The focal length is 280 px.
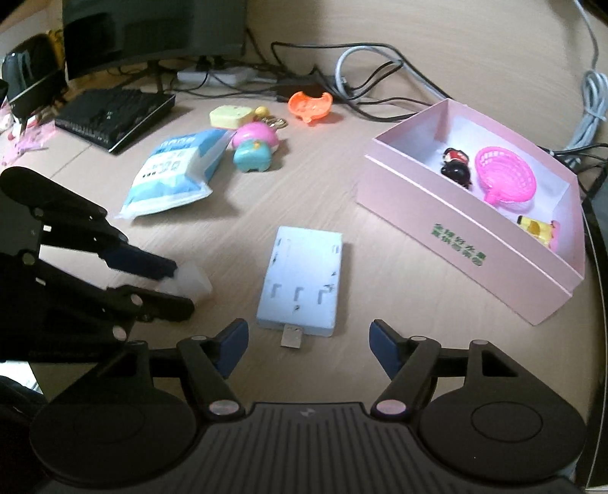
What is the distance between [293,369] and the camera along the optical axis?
0.169m

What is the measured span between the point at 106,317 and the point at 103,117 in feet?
1.434

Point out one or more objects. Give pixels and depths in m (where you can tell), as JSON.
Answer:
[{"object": "black router", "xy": [113, 112], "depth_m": 0.346}, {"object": "pink box", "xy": [467, 243], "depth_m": 0.195}, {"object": "monitor", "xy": [151, 30]}, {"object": "pink basket", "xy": [507, 178], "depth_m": 0.263}, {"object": "blue tissue pack", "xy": [176, 173], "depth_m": 0.218}, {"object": "yellow toy", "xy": [539, 230], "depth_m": 0.190}]

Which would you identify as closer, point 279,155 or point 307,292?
point 307,292

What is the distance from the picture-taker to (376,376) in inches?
6.52

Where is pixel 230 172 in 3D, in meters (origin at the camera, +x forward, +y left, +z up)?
(0.290, 0.084, 0.086)

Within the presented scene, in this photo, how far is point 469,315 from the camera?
19.1cm

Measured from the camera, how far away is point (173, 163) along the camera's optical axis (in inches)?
8.88

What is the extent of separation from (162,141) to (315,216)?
0.263 meters

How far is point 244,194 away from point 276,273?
4.41 inches

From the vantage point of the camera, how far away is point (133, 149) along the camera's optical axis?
0.332 m

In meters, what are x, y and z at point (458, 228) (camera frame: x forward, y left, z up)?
(0.193, -0.112, 0.019)

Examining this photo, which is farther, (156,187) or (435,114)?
(435,114)

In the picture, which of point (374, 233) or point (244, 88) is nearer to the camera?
point (374, 233)

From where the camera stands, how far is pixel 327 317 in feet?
0.555

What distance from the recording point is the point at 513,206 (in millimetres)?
269

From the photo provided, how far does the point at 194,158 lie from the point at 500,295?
0.289 meters

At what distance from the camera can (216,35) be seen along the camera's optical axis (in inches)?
12.29
